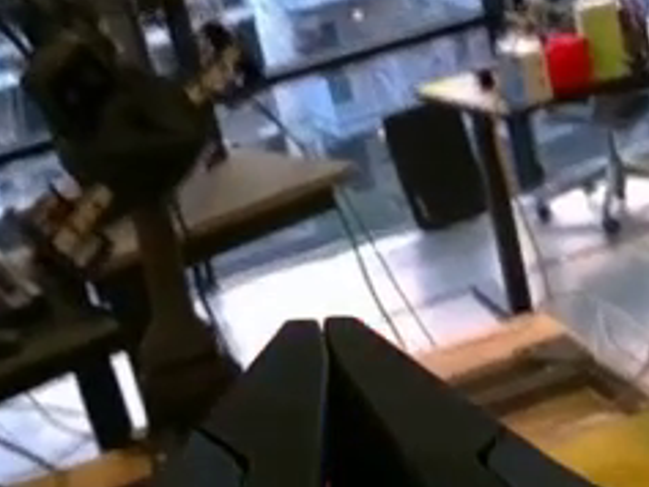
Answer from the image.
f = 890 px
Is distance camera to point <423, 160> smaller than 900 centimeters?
yes
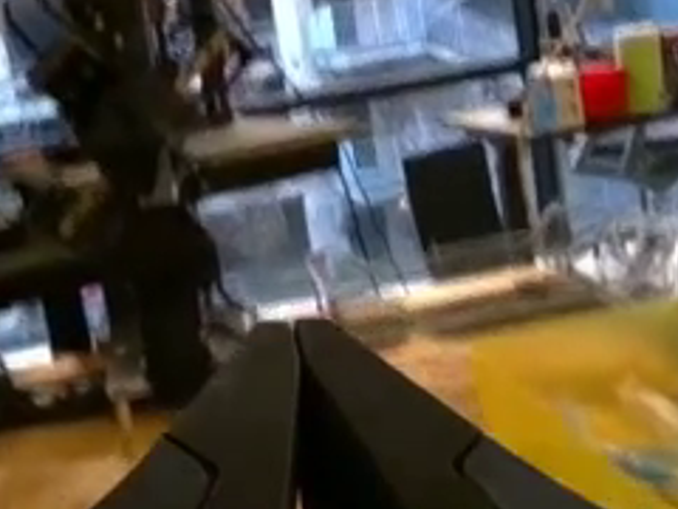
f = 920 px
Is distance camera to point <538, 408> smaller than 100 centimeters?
yes
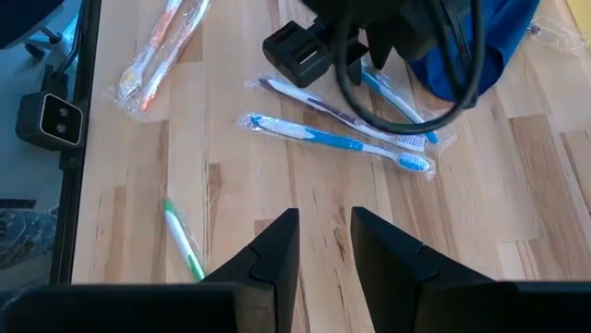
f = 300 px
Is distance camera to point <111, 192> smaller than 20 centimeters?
no
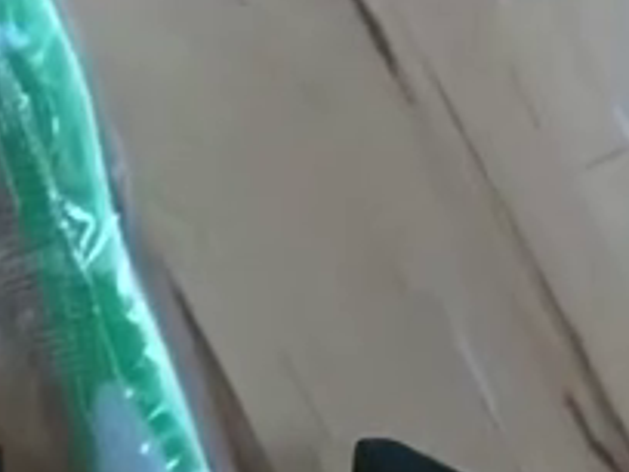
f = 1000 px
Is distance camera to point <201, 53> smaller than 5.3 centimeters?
no
